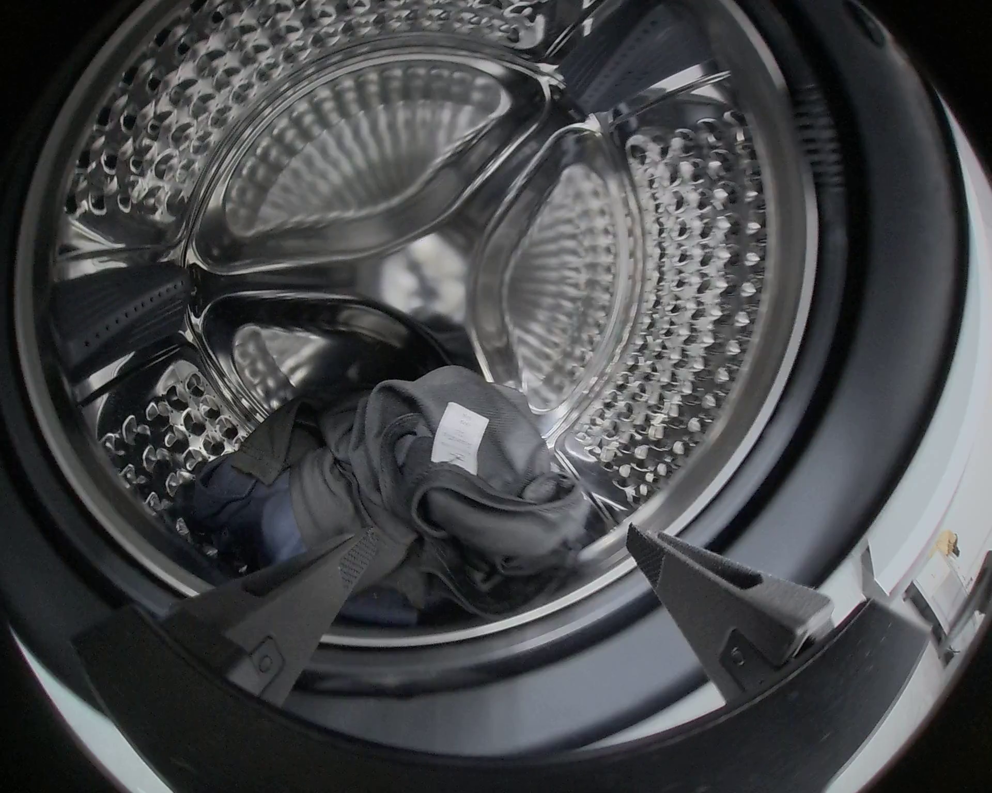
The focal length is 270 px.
The real width of the white tag is roughly 0.8 in.
Seen from the camera, the white tag lies at a depth of 4.8 in.
